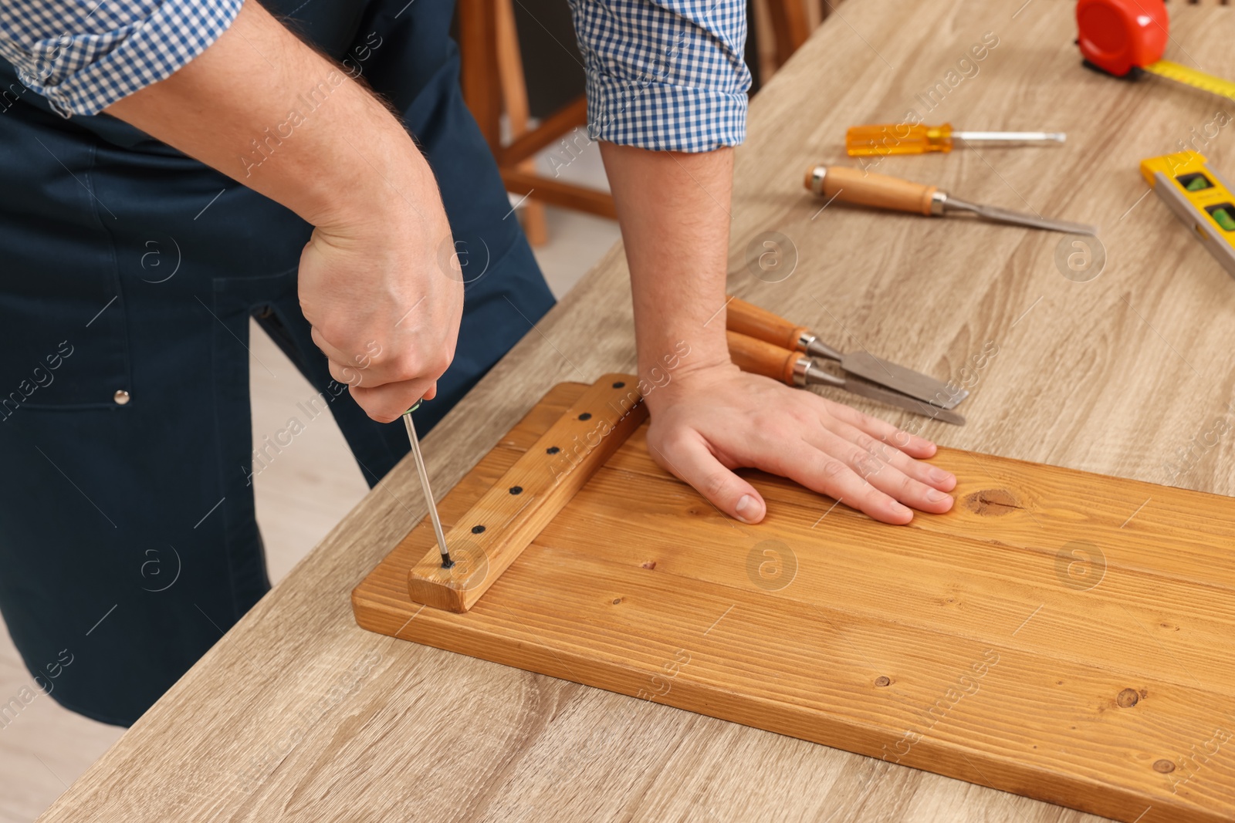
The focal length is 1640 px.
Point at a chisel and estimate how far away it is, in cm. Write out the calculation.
Position in the image: (919, 197)
Endpoints: (808, 175), (1097, 232)
Size in pixels = √((1097 − 808)² + (232 − 175)²) = 295 px
Physical size ≈ 23.3 cm
Depth = focal length × physical size ÷ size in pixels = 1640 × 23.3 ÷ 295 = 129.5 cm
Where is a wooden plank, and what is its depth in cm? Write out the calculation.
Position in the image: (528, 495)
Endpoints: (424, 604), (636, 379)
Size in pixels = √((636 − 424)² + (604 − 379)²) = 309 px
Physical size ≈ 19.6 cm
Depth = focal length × physical size ÷ size in pixels = 1640 × 19.6 ÷ 309 = 104.0 cm
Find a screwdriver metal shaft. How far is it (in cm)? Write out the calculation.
Position in the image: (426, 489)
Endpoints: (407, 411), (448, 568)
Size in pixels = √((448 − 407)² + (568 − 411)²) = 162 px
Physical size ≈ 9.9 cm
Depth = focal length × physical size ÷ size in pixels = 1640 × 9.9 ÷ 162 = 100.2 cm
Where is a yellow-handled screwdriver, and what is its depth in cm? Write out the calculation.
Position in the image: (924, 138)
Endpoints: (845, 141), (1065, 136)
Size in pixels = √((1065 − 845)² + (141 − 136)²) = 220 px
Physical size ≈ 18.5 cm
Depth = focal length × physical size ÷ size in pixels = 1640 × 18.5 ÷ 220 = 137.9 cm
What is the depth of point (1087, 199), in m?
1.287
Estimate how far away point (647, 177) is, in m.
1.117
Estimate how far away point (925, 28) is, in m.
1.551
